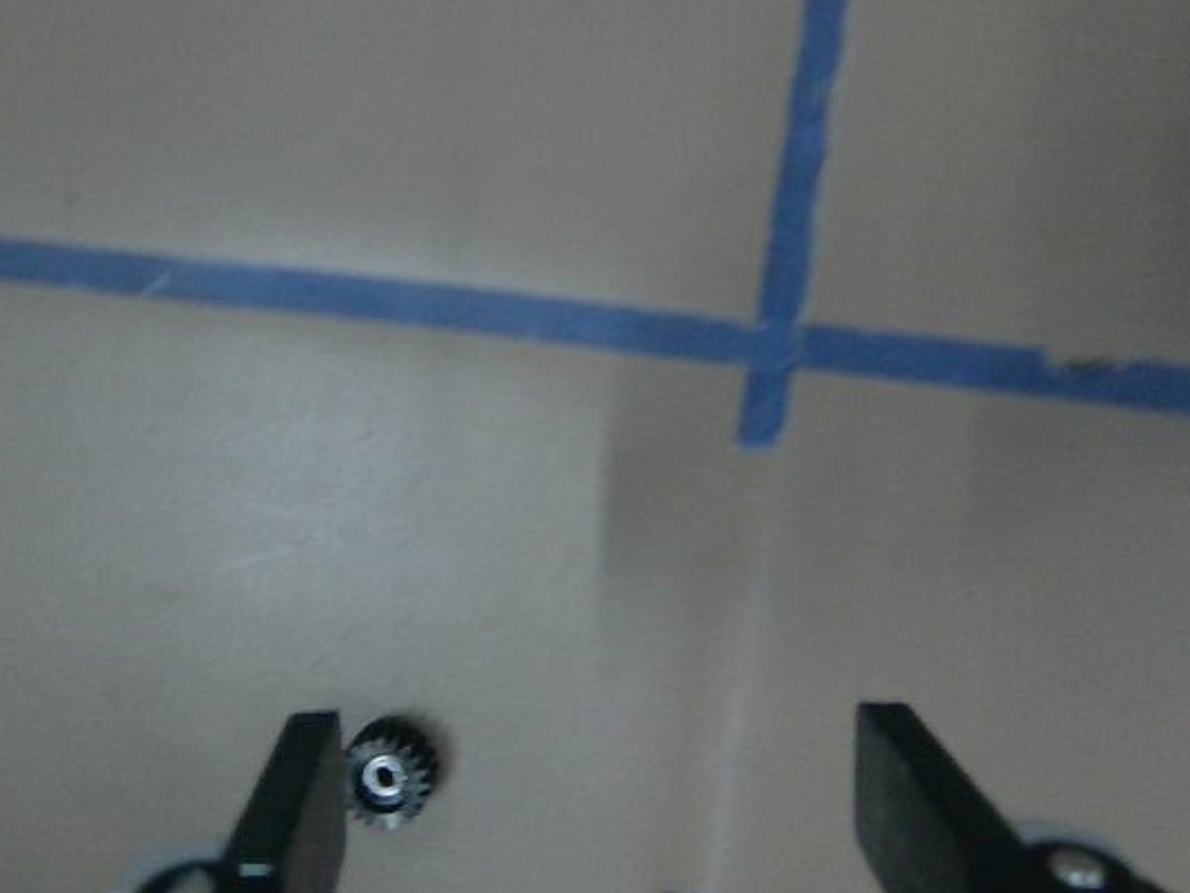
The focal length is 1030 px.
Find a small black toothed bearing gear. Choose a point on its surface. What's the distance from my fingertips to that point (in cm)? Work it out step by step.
Where the fingertips would meet: at (594, 745), depth ≈ 16.0 cm
Small black toothed bearing gear: at (393, 763), depth ≈ 23.2 cm
Ahead = object depth - fingertip depth = 23.2 - 16.0 = 7.2 cm
Right of the fingertips ≈ -4.0 cm
Down from the fingertips ≈ 3.0 cm
Straight-line distance = sqrt(ahead^2 + right^2 + down^2) = sqrt(7.2^2 + (-4.0)^2 + 3.0^2) = 8.8 cm
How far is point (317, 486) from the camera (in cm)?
23.7
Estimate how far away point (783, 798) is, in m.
0.227
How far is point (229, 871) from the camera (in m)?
0.115
